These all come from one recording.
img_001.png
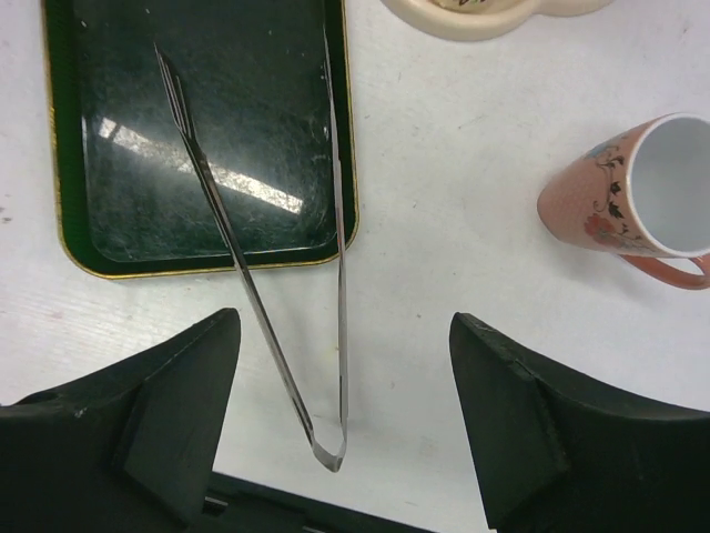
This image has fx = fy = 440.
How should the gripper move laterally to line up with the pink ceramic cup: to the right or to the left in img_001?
Right
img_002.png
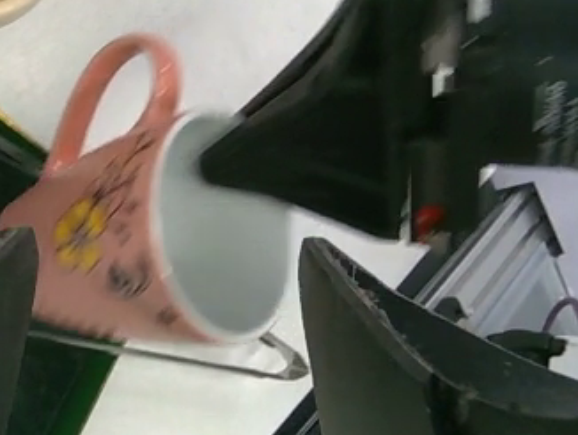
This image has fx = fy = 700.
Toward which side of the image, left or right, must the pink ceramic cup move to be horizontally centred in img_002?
Right
